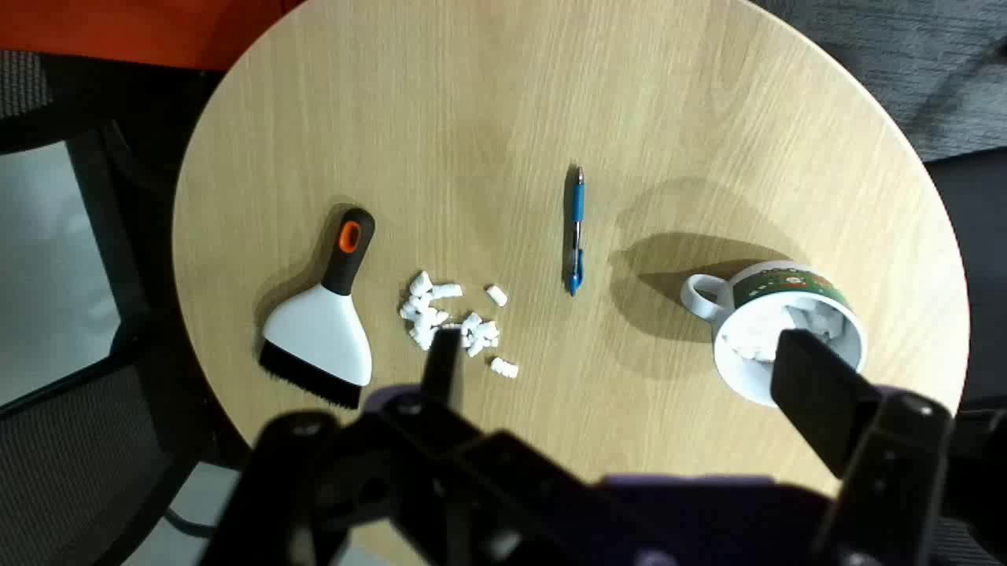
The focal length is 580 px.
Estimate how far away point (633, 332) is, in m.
0.628
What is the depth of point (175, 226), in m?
0.690
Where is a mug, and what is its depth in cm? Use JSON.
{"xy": [794, 284], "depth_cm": 48.7}
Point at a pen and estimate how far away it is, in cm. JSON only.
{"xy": [577, 218], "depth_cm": 57.0}
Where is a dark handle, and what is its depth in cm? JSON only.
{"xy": [348, 253], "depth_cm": 62.2}
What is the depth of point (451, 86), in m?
0.541
